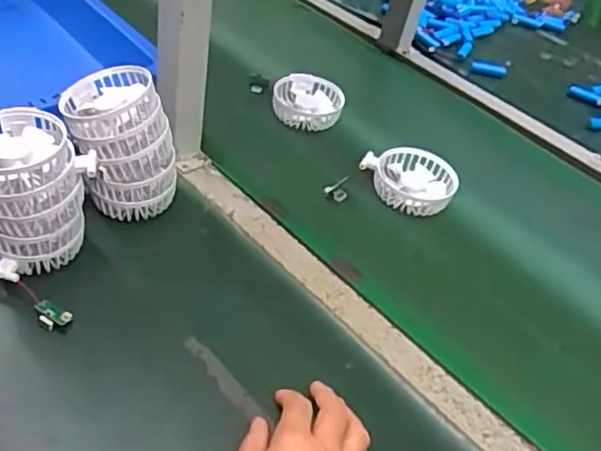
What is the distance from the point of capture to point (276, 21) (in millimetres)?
1024

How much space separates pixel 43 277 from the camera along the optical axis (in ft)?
1.870

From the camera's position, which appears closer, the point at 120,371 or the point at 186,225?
the point at 120,371

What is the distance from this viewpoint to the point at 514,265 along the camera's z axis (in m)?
0.680

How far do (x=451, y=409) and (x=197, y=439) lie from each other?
0.210m

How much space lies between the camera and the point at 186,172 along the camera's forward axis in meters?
0.700

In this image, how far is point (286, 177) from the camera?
0.734 meters

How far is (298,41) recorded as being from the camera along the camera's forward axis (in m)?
1.006

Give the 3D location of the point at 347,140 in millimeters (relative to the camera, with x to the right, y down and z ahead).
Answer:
(56, -104, 786)

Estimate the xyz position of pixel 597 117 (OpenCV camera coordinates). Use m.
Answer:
(0.395, -0.146, 0.901)

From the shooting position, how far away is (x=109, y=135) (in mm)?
573

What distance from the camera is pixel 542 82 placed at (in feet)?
3.198

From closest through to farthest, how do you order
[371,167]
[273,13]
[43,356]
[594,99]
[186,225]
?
[43,356], [186,225], [371,167], [594,99], [273,13]

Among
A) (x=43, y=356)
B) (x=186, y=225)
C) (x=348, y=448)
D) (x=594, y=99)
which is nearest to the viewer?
(x=348, y=448)

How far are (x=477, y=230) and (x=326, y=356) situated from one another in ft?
0.801

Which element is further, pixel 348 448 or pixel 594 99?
pixel 594 99

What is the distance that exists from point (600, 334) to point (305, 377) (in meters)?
0.282

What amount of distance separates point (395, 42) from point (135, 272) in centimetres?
58.2

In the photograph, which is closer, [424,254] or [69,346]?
[69,346]

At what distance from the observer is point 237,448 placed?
48.3 cm

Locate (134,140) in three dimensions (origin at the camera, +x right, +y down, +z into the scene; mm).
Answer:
(-155, -79, 581)

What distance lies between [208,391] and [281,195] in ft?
0.875

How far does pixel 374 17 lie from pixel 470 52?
16.1 cm
